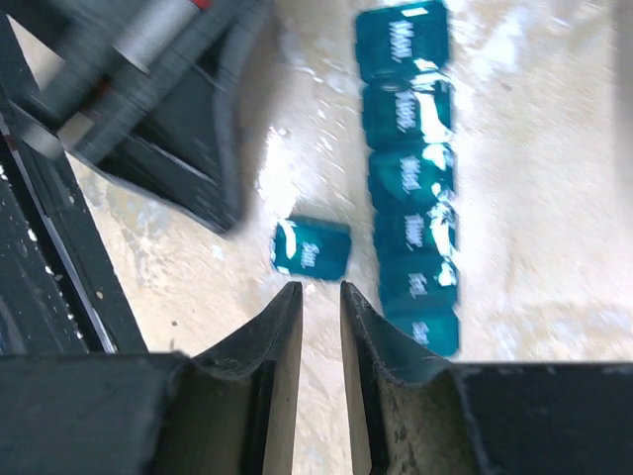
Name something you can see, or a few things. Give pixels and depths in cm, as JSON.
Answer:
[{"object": "strip", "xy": [410, 178], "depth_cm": 18.0}]

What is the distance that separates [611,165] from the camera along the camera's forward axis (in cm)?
18.9

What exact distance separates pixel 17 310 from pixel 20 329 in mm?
14

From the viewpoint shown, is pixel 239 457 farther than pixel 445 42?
No

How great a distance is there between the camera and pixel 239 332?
0.095m

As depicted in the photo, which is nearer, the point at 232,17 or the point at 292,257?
the point at 232,17

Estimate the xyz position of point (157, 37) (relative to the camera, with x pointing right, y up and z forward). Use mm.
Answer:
(-54, 66, 124)

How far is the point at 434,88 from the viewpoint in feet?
0.546

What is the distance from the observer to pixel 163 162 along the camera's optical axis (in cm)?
17.3

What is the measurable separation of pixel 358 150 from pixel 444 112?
48 millimetres

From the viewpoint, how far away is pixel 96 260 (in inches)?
9.80

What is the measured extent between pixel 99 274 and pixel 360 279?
16.9cm

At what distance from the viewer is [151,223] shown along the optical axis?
229mm

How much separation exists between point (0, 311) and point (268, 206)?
201 mm

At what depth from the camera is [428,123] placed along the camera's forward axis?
17.1cm

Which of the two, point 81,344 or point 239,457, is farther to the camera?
point 81,344

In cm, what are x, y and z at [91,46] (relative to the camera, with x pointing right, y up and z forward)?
(-7.3, 6.2, 12.1)

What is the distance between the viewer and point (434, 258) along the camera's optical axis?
191 mm
